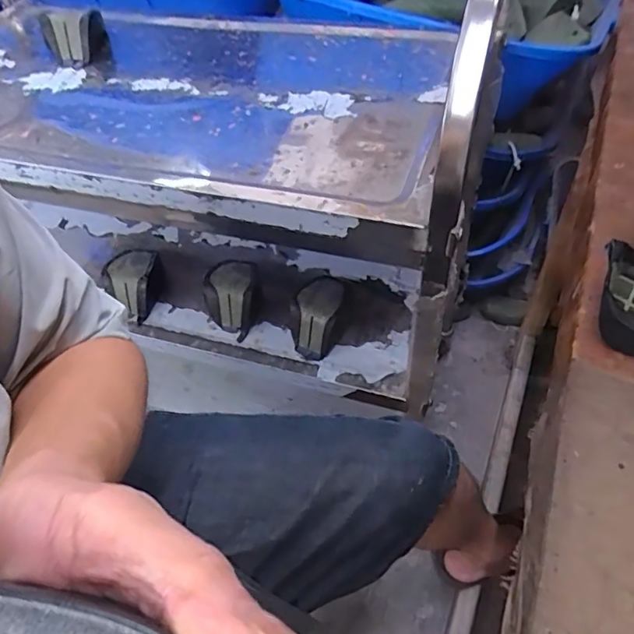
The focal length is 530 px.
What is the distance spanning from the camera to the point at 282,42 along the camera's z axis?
790mm

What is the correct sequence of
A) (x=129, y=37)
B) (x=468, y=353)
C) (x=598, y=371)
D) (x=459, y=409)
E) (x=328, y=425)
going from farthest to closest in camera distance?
(x=468, y=353)
(x=459, y=409)
(x=129, y=37)
(x=328, y=425)
(x=598, y=371)

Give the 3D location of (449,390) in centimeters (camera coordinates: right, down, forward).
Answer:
(30.2, 16.8, 121.5)

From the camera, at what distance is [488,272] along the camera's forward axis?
1.216 m

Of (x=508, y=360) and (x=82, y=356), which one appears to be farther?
(x=508, y=360)

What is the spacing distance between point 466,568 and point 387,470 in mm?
415

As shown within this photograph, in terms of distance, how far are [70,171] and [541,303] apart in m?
0.880

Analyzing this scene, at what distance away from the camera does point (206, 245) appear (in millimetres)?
922

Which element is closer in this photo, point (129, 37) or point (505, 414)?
point (129, 37)

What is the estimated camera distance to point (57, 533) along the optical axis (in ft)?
0.453

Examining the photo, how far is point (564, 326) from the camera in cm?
46.6

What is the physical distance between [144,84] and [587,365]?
2.113ft

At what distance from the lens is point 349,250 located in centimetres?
52.4

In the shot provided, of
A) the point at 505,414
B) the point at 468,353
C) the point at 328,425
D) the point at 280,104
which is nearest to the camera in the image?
the point at 328,425

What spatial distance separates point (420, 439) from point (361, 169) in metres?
0.278

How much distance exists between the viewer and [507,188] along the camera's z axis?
1003 mm

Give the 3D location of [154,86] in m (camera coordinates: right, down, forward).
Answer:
(-0.219, -0.312, 0.717)

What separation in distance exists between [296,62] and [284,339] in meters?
0.390

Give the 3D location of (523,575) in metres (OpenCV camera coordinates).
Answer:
(0.132, 0.165, 0.339)

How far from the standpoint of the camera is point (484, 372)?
1.250m

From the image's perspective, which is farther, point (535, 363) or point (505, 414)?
point (535, 363)

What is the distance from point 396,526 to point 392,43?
24.96 inches

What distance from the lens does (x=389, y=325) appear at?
2.497 feet
